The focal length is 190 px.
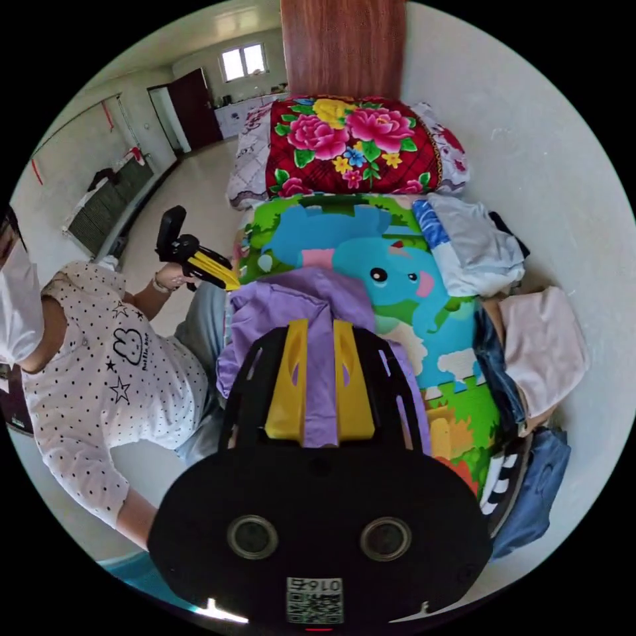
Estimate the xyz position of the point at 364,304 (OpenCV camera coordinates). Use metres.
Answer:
(0.119, -0.050, 0.481)

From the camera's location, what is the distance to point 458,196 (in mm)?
656

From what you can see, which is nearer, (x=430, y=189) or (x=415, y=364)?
(x=415, y=364)

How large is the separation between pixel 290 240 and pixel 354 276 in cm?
25.2

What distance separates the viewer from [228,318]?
558mm

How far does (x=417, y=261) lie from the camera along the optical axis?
21.59 inches

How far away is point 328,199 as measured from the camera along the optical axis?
66.0cm

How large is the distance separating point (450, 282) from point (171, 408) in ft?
3.045

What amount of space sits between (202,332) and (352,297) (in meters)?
0.558

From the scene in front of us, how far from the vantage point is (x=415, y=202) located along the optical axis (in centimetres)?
59.6

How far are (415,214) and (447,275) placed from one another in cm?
30.2

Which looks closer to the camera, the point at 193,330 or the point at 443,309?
the point at 443,309

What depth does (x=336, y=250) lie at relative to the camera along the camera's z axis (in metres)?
0.569

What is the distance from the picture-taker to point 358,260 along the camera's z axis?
1.815 feet

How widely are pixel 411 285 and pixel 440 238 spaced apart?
0.210m

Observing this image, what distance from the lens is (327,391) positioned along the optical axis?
1.300 feet

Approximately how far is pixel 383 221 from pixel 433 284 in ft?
0.996

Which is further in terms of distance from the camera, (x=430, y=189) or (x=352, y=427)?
(x=430, y=189)

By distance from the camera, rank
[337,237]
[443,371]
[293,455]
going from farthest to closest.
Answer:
[337,237], [443,371], [293,455]

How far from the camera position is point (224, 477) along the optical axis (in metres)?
0.039

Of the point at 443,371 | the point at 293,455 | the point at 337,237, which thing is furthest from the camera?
the point at 337,237

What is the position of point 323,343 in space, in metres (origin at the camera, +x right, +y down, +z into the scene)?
(0.010, 0.047, 0.438)

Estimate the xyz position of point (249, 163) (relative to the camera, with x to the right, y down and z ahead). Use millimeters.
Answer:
(-285, -648, 564)
